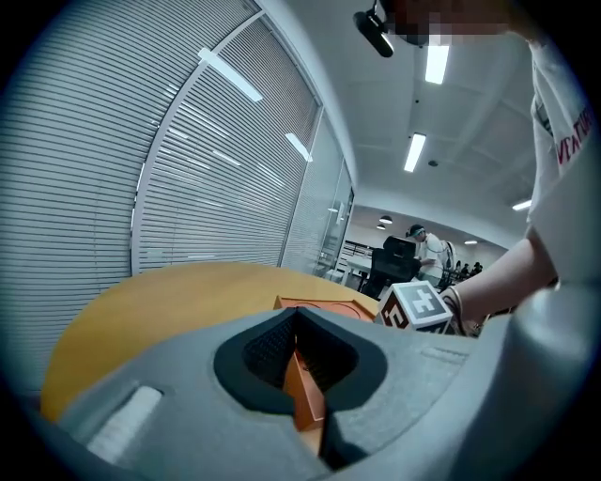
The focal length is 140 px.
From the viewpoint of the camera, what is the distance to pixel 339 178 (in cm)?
233.2

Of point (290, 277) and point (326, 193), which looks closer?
point (290, 277)

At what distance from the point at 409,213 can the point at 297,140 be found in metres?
4.076

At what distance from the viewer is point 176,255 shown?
53.1 cm

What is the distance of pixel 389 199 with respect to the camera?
148.45 inches

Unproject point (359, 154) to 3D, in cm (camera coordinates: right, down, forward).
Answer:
(163.1, -234.6, 342.0)

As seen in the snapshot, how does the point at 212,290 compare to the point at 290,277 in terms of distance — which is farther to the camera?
the point at 290,277

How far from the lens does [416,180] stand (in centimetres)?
334.7

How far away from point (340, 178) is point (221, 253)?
2.350m

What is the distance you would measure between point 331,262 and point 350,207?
179.3cm

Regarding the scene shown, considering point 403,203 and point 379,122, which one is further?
point 403,203

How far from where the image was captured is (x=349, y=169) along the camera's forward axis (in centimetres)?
279.1

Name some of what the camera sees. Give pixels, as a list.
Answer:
- person (427, 249)

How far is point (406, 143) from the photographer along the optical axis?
2459mm

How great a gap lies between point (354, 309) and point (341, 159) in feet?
8.136

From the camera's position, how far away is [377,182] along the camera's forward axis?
3870 mm

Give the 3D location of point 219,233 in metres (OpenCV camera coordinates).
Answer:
(-0.448, -0.031, 0.722)

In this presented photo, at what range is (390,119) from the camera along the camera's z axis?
2.043 meters
